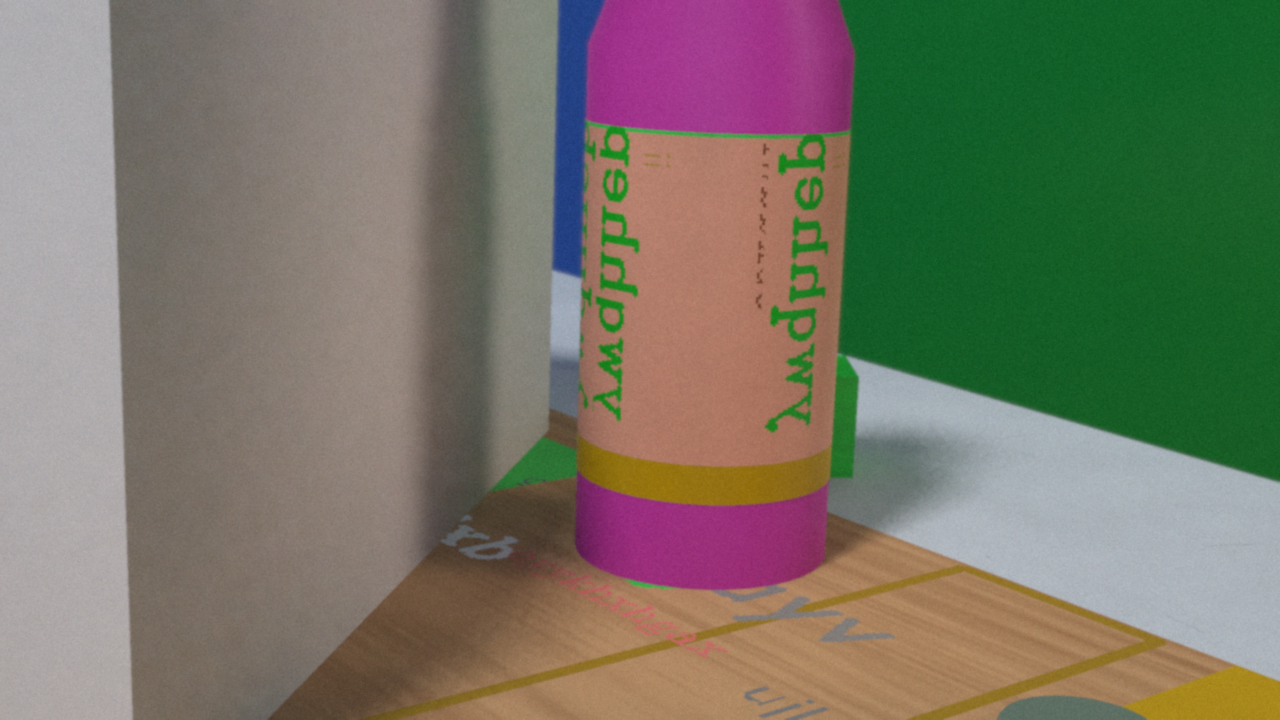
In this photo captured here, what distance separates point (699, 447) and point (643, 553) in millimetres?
22

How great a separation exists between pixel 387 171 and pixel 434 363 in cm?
4.4

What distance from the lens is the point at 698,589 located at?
11.13 inches

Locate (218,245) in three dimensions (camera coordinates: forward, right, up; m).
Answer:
(0.201, -0.051, 0.014)

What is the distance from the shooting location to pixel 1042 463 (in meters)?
0.372

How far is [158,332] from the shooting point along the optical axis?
0.187 metres

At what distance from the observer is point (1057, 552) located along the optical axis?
311 millimetres

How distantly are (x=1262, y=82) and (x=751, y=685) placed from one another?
1.478ft

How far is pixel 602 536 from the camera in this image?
11.39 inches

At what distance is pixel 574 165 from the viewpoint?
326.6cm

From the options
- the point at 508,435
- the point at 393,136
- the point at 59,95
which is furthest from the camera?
the point at 508,435

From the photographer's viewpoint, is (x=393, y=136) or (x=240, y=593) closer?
(x=240, y=593)

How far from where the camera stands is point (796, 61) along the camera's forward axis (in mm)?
267

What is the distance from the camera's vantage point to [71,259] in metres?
0.177

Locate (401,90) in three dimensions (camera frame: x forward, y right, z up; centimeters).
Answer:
(26.4, -3.8, 4.3)

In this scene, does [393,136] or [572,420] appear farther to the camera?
[572,420]

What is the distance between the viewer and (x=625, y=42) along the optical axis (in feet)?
0.887

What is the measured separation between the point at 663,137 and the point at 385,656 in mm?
93

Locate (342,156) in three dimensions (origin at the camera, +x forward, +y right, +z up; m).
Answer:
(0.240, -0.043, 0.029)

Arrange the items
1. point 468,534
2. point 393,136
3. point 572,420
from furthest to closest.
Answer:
point 572,420 → point 468,534 → point 393,136

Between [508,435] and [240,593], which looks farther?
[508,435]

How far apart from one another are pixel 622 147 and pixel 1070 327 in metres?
0.464

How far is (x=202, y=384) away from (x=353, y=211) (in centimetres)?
5.4
